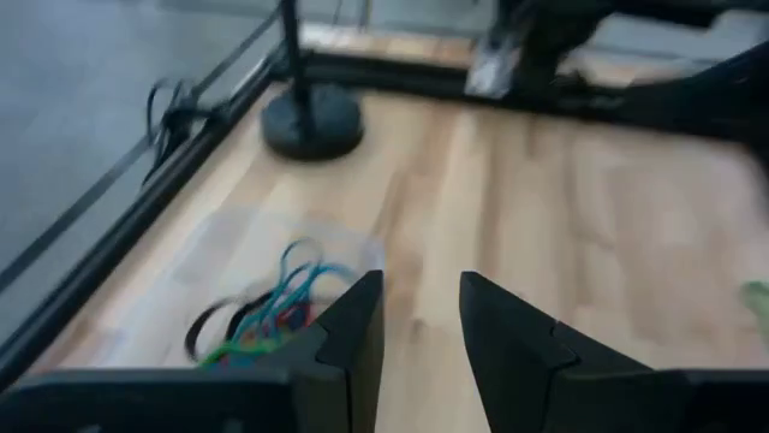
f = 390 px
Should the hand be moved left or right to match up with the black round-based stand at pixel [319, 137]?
left
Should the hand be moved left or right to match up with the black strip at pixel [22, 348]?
left
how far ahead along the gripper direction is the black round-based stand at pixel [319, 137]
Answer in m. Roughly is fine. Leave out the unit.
0.35
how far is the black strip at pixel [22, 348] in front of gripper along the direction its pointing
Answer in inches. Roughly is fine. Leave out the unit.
5
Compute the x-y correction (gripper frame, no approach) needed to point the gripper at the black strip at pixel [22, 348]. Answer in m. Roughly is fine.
left: 0.28, then down: 0.13
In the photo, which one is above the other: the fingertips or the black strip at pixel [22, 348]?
the fingertips
